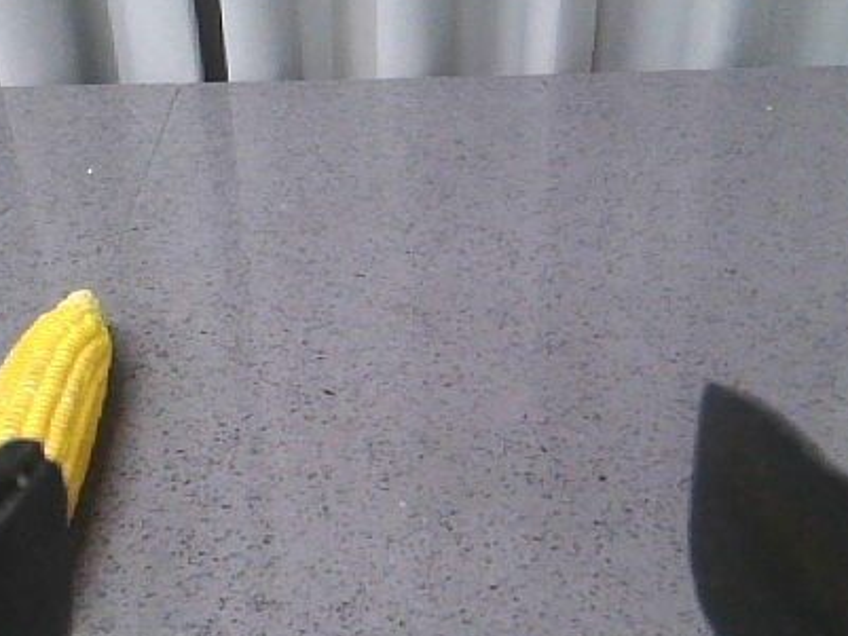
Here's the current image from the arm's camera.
- If the gripper swept sideways toward the corn, which of its sides, right or left, would the gripper reach last, as seen from the camera?
= left
- For a narrow frame that holds only half the photo, right or left, which half should go in so the corn is included?
= left
